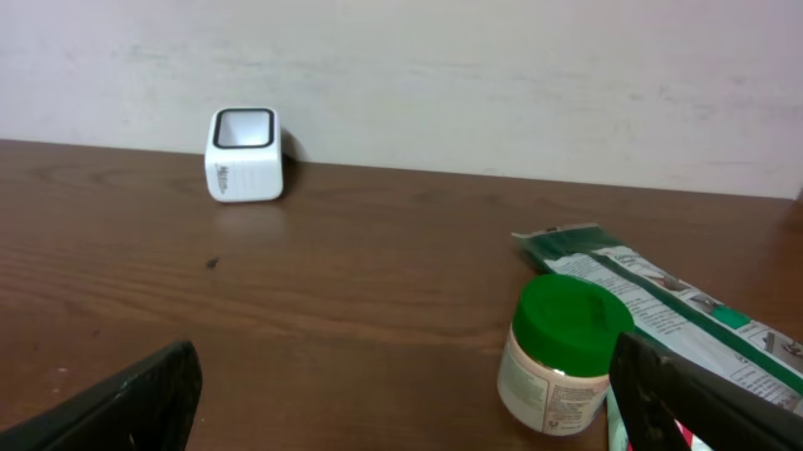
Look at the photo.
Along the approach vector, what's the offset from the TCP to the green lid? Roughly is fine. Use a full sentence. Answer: Measured along the approach axis, the fingertips are short of the green lid by 12 centimetres.
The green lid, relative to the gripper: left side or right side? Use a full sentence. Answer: From the hand's current position, the green lid is to the right.
